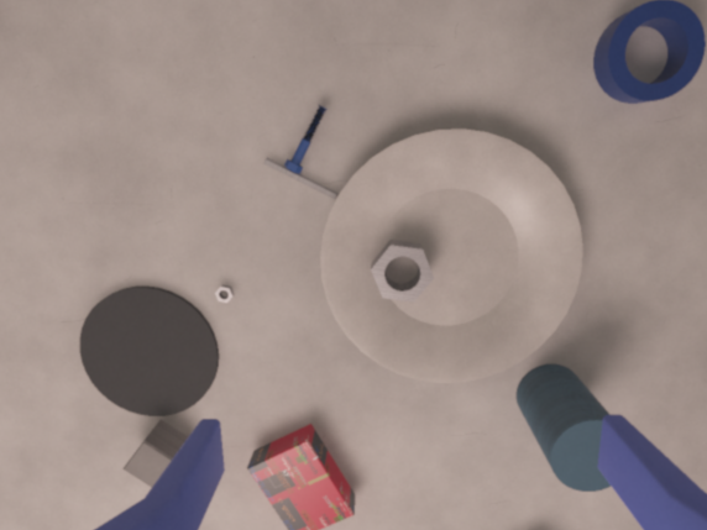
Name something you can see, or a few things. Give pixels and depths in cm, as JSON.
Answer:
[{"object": "nut", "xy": [402, 288], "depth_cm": 29.6}, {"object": "cylinder", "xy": [564, 424], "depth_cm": 26.1}, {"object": "coaster", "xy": [148, 351], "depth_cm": 32.7}, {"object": "box", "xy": [302, 482], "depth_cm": 32.6}, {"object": "bolt", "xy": [305, 142], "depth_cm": 28.7}, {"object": "plate", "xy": [471, 245], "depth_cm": 30.1}]

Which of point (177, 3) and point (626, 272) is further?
point (626, 272)

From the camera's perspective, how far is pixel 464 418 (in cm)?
33.3

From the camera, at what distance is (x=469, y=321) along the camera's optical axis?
1.024 feet

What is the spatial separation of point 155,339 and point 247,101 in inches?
6.36

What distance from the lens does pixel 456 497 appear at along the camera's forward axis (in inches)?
13.70

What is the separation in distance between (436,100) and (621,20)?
0.331 feet

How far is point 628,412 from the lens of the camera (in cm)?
32.6

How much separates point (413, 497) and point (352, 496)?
0.043 meters

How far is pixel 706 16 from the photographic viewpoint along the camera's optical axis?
10.57 inches

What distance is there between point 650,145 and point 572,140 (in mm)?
45

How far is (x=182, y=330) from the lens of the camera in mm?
323

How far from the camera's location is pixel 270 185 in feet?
0.990

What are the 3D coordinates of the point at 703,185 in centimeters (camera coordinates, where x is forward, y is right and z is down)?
(29.0, 20.7, -4.7)

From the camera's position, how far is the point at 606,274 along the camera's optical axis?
0.305 meters

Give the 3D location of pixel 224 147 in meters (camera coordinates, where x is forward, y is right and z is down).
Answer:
(0.298, -0.077, -0.070)
